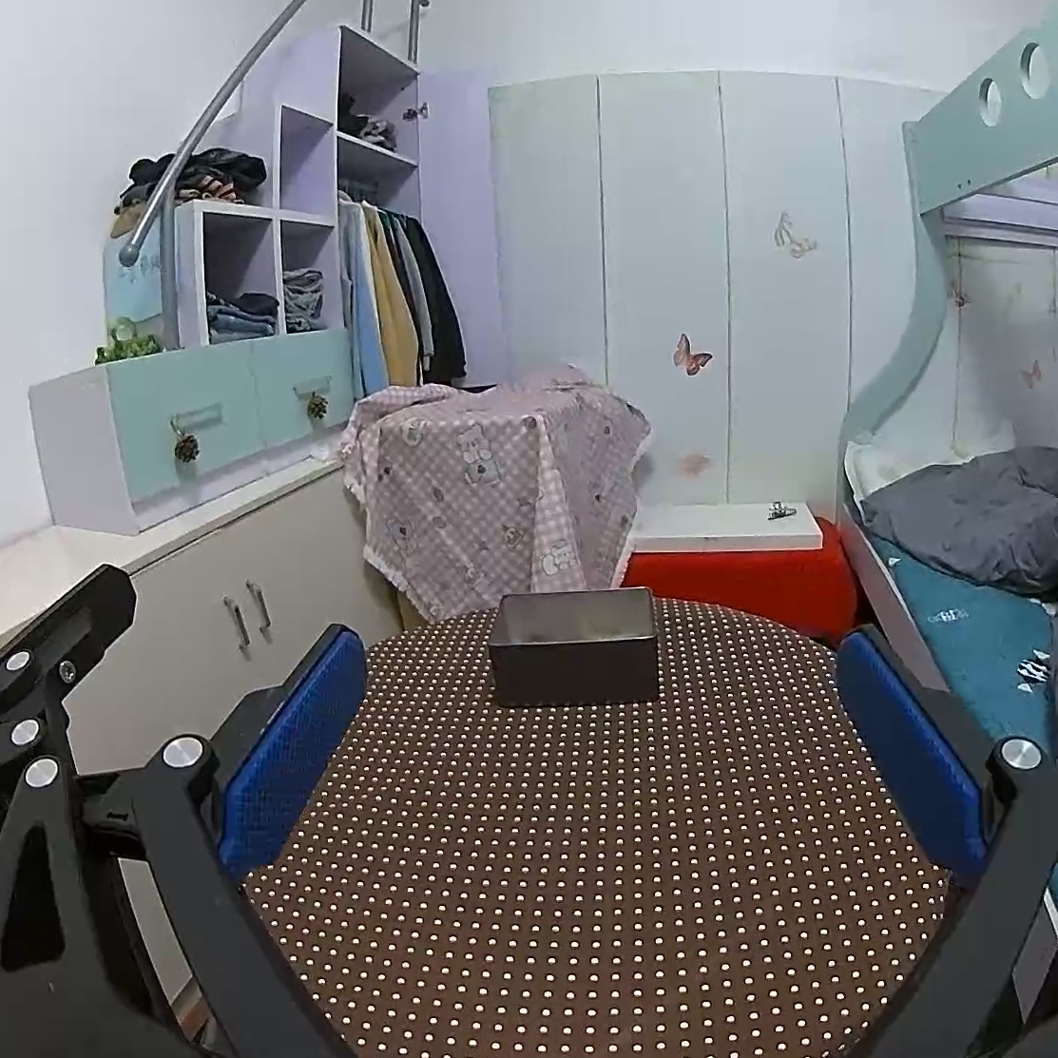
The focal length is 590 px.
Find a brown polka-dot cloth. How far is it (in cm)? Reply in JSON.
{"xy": [678, 887], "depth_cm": 28.6}
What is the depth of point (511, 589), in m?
1.274
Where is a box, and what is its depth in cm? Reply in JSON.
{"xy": [588, 646], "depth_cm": 46.5}
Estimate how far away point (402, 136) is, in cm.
168.3
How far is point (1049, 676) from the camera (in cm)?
76.0
